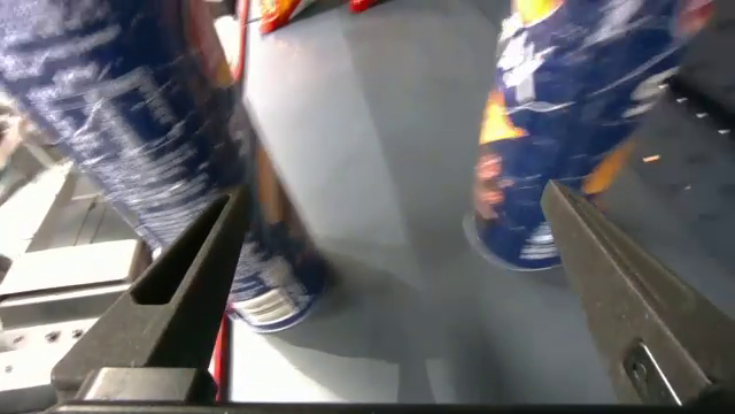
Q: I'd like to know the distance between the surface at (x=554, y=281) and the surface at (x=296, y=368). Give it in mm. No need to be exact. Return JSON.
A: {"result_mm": 156}
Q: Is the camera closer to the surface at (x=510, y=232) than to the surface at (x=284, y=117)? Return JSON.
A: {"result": true}
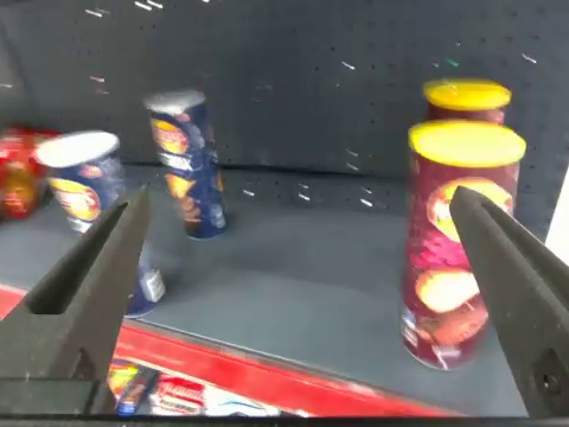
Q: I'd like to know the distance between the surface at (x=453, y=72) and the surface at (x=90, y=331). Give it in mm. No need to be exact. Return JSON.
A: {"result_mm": 503}
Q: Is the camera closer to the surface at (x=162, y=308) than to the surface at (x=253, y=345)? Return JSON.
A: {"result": false}
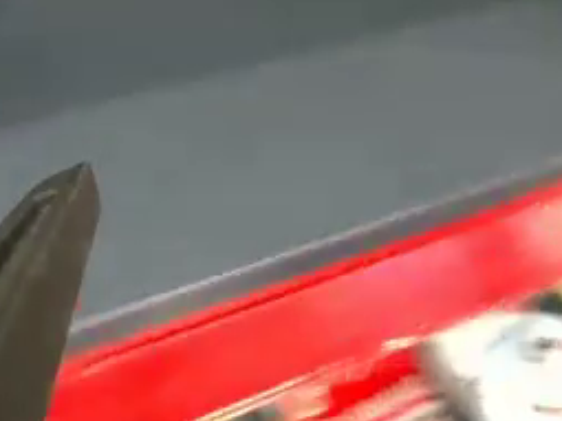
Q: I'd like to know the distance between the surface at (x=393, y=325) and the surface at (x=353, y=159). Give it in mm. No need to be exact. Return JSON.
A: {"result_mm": 70}
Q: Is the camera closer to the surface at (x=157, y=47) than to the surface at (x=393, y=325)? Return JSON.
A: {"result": false}
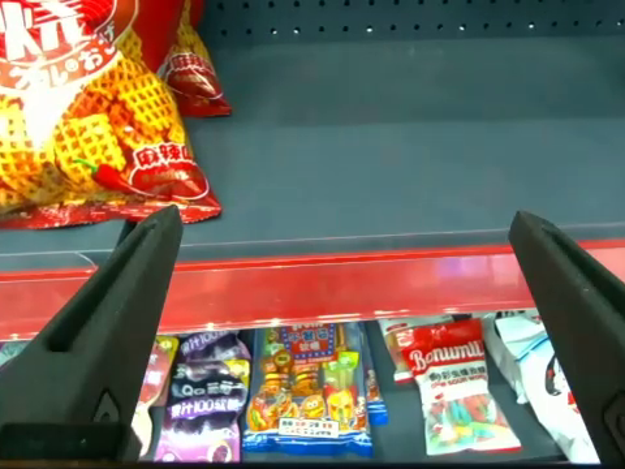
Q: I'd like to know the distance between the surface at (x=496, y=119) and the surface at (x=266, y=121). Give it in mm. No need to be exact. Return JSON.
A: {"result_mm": 184}
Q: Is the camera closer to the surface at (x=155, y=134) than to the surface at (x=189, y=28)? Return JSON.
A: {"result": true}
